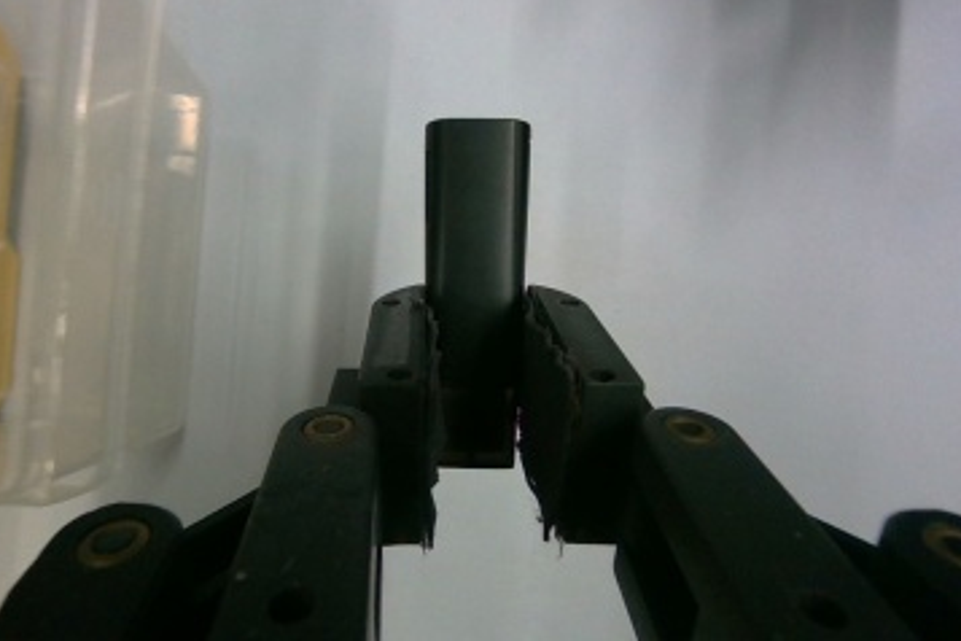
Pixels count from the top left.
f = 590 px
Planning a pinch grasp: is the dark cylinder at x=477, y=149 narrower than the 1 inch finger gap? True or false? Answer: True
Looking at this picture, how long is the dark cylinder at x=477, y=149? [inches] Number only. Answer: 2.1
